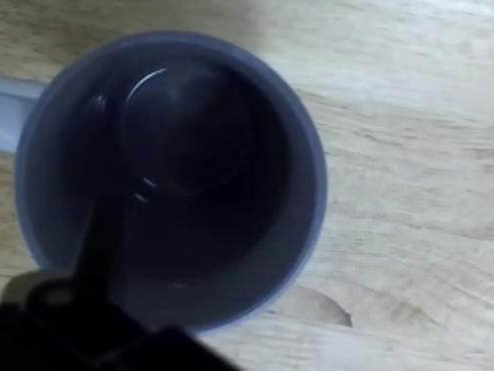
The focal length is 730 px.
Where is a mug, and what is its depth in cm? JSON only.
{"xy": [166, 125], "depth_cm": 31.7}
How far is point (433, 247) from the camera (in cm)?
32.7
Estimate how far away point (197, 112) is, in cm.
31.5
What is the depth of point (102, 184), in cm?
28.6
